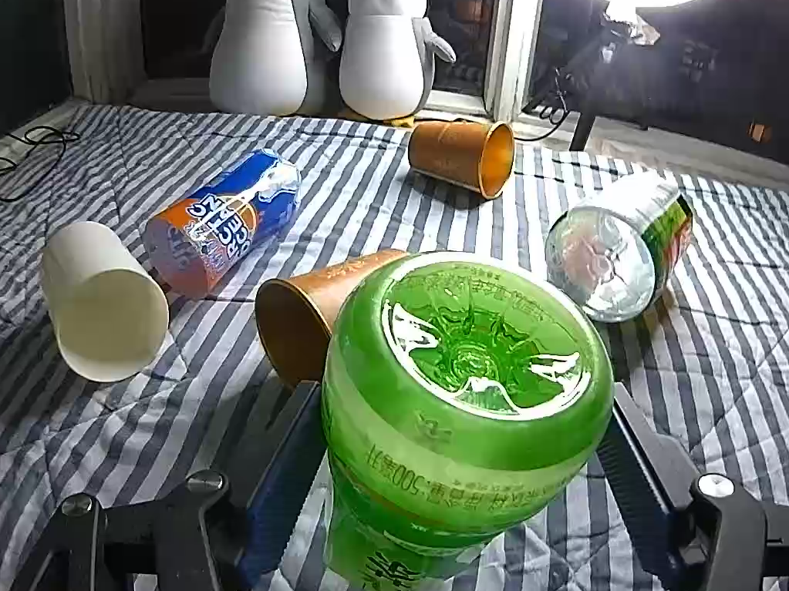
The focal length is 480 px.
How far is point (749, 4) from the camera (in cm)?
51.9
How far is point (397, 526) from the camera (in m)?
0.092
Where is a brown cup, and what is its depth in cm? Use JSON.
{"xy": [466, 152], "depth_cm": 41.1}
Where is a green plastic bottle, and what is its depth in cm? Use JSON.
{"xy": [466, 382], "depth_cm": 9.0}
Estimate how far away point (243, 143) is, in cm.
50.3
